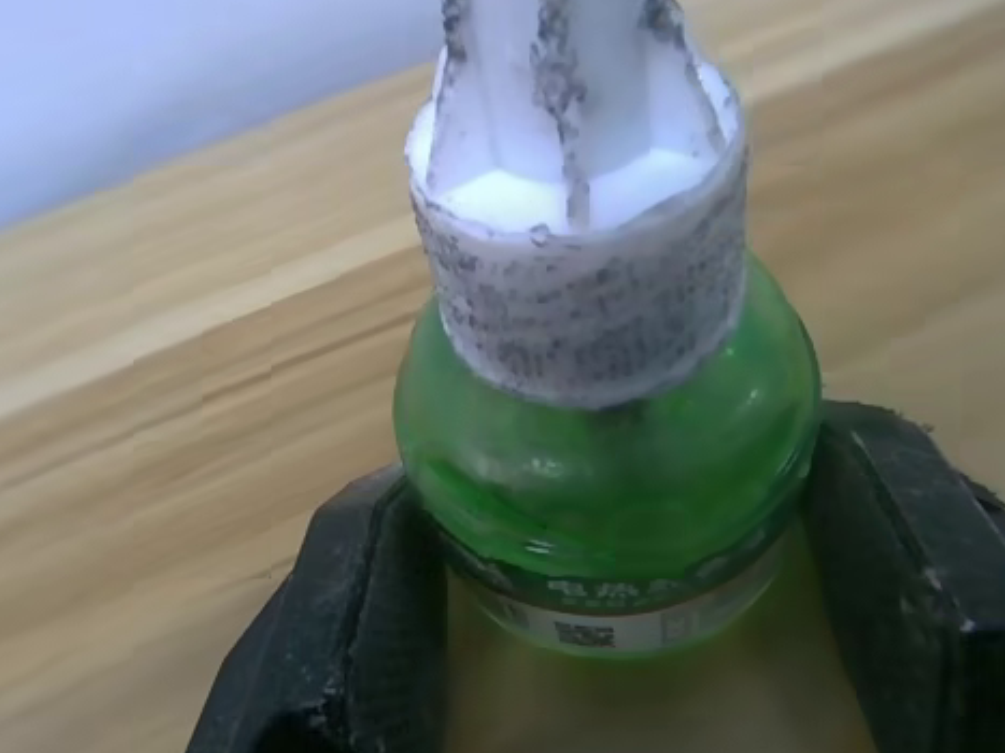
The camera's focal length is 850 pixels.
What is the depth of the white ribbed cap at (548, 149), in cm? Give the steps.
Real size: about 2.5 cm
Edge pixels: (407, 149), (745, 149)
Apparent size = 745 - 407 = 338 px
Distance from the camera = focal length * real size / apparent size = 850 * 2.5 / 338 = 6.3 cm
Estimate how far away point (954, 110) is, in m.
0.149
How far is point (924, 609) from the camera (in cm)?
6.4
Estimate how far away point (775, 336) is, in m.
0.076
